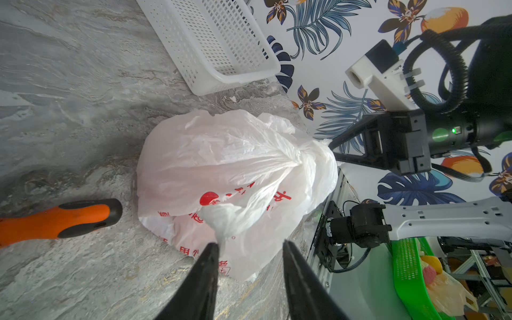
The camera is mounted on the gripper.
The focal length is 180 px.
I need to know whether the plastic bag at pixel (233, 174) is less than 5 centimeters from the hand's fingertips. Answer in JSON.
=> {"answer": false}
I need to know whether the screwdriver at pixel (70, 220) is less than 30 centimeters from the hand's fingertips. Answer in JSON.
=> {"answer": true}
